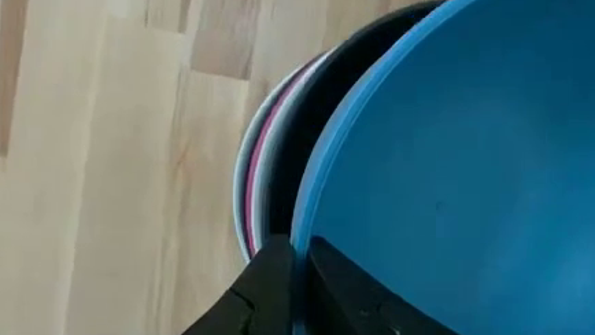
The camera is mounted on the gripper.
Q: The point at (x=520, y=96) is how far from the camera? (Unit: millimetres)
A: 139 mm
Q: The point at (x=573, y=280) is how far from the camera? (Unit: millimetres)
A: 157 mm
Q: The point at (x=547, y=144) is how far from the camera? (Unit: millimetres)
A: 148 mm
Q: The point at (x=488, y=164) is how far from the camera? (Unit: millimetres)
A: 146 mm
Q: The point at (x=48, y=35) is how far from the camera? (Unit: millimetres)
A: 248 mm
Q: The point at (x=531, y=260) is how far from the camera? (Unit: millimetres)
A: 156 mm
